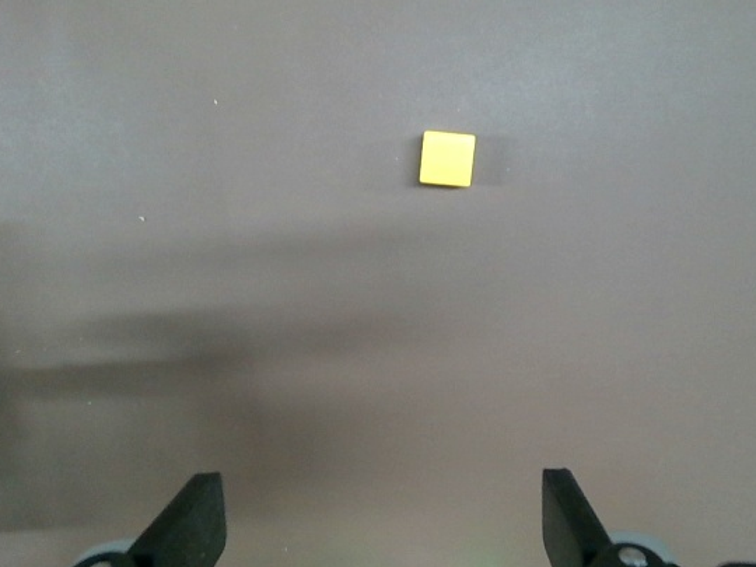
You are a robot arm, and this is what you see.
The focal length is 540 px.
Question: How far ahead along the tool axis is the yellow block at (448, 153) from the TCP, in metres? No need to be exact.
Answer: 0.38

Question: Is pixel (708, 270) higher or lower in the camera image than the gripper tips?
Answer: higher

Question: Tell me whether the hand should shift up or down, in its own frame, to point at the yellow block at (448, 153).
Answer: up

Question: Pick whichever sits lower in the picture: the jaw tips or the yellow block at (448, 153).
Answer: the jaw tips

